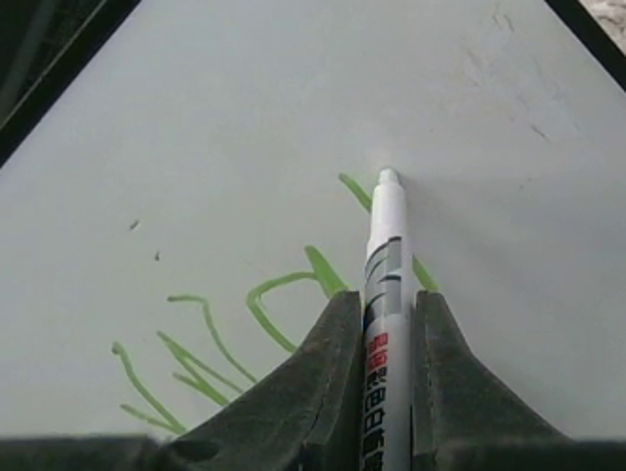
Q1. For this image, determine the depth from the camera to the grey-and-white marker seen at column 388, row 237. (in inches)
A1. 6.3

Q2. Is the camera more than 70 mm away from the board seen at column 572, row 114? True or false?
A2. true

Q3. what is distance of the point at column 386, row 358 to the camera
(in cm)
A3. 11.0

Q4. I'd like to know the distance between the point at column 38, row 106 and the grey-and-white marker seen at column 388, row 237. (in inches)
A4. 3.4

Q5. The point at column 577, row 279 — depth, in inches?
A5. 7.8

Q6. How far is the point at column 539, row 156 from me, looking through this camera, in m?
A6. 0.178

